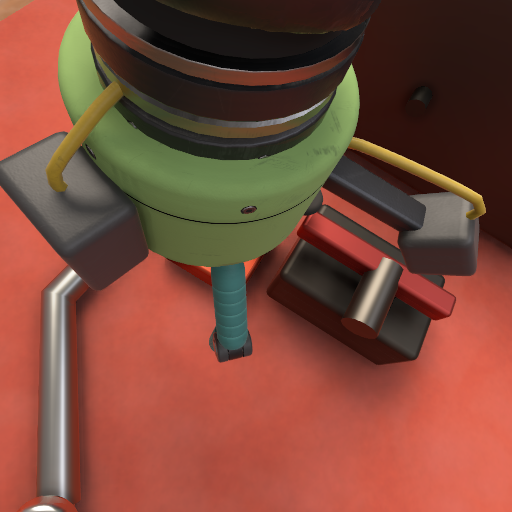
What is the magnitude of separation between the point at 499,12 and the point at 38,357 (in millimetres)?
348

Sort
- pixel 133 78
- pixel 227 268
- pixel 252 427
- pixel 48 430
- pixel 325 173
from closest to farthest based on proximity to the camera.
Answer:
pixel 133 78, pixel 325 173, pixel 227 268, pixel 48 430, pixel 252 427

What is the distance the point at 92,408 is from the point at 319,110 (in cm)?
22.6

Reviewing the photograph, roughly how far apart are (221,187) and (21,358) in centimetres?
22.0

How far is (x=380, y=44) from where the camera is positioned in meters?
0.241

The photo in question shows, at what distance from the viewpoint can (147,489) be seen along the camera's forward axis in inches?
8.33

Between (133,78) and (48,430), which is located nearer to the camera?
(133,78)

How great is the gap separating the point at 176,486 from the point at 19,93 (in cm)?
33.1

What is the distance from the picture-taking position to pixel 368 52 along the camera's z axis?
0.817 feet

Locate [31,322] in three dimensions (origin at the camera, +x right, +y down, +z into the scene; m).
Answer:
(-0.152, 0.045, 0.233)

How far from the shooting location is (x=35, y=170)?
0.086 meters

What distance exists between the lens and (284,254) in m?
0.285

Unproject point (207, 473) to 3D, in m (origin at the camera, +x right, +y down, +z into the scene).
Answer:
(-0.031, 0.139, 0.220)

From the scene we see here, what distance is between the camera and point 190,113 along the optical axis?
7.0cm

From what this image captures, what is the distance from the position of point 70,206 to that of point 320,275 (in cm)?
17.2

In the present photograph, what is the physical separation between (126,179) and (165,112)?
0.79 inches

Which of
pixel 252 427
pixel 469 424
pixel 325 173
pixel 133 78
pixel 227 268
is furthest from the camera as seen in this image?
pixel 469 424

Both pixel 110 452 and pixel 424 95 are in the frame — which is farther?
pixel 424 95

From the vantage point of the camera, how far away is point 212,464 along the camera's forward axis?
0.222 meters

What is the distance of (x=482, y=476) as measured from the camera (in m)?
0.250

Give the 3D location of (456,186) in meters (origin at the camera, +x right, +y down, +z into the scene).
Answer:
(0.061, -0.021, 0.106)

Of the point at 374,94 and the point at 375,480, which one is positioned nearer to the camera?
the point at 375,480

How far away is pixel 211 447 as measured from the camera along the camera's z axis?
22.6 cm
